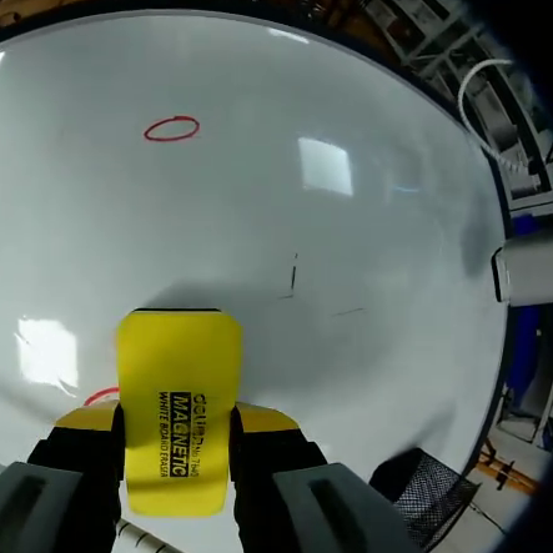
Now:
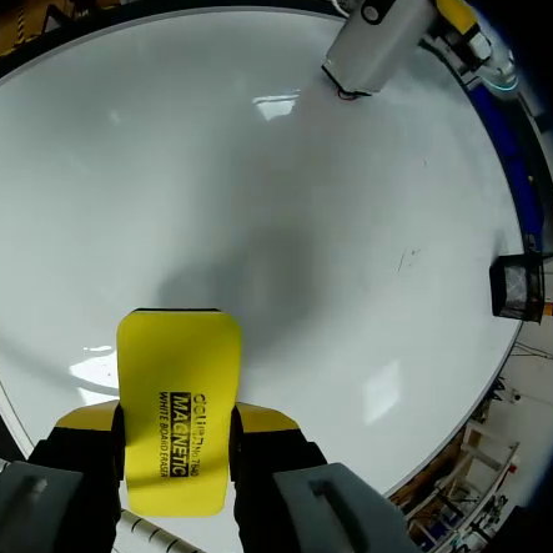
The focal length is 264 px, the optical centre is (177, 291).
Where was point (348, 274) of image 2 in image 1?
[4, 371]
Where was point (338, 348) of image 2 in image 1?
out of view
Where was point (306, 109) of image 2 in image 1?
[60, 157]
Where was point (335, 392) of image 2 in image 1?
out of view
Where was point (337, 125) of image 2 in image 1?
[91, 183]
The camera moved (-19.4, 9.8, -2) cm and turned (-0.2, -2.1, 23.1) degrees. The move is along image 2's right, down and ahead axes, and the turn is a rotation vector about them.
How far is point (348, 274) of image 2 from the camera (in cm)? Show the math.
Match in image 1: (4, 371)
Lens distortion: too large to triangulate
Depth ≈ 15.6 cm
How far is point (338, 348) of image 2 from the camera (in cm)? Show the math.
Match in image 1: out of view, so can't triangulate
Depth ≈ 15.7 cm
